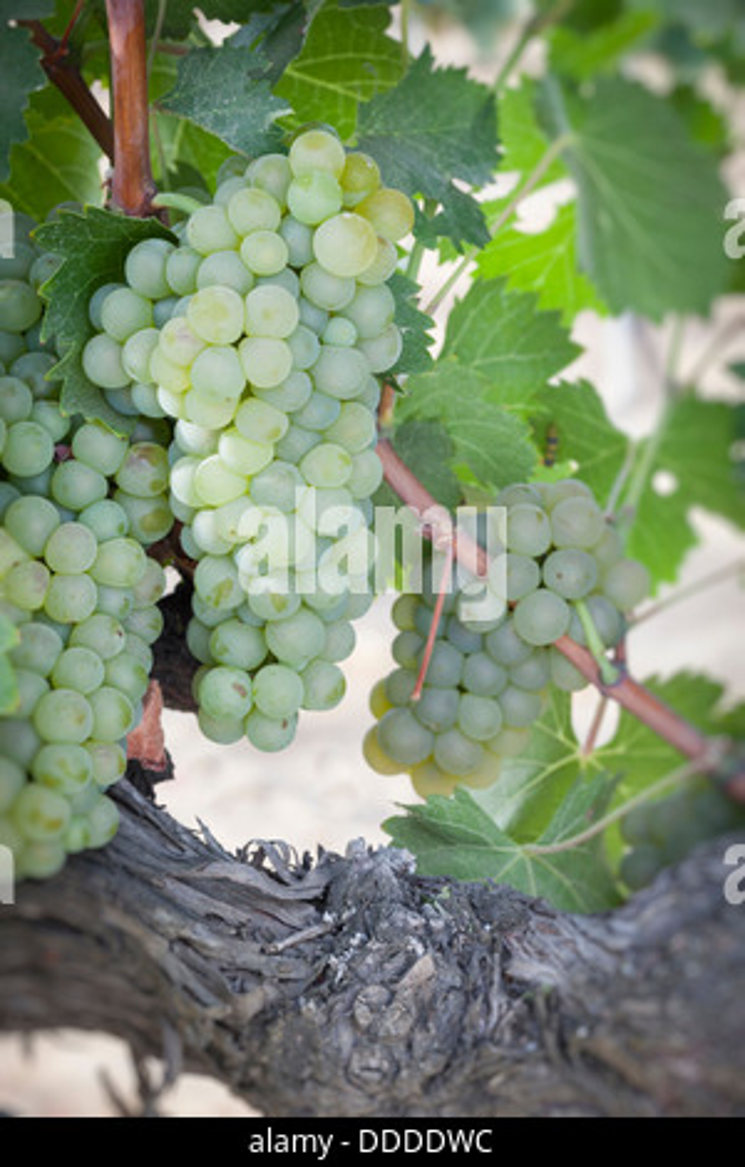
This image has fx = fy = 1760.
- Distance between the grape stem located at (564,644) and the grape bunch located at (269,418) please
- about 6.0 inches
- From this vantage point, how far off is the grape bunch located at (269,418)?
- about 21.3 inches
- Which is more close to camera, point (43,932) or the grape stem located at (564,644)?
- point (43,932)
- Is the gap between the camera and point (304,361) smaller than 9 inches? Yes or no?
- no
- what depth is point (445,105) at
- about 24.6 inches
